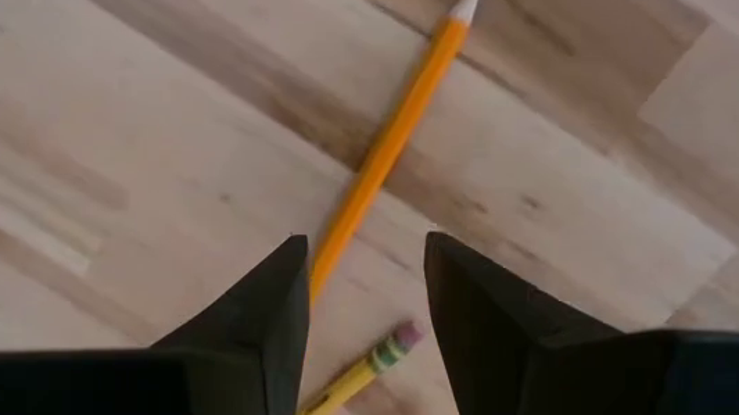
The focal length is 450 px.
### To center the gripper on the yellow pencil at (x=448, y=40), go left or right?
right

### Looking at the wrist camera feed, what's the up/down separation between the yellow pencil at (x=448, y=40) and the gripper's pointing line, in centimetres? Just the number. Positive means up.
4.6

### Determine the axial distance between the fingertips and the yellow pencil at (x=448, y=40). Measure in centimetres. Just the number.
3.3

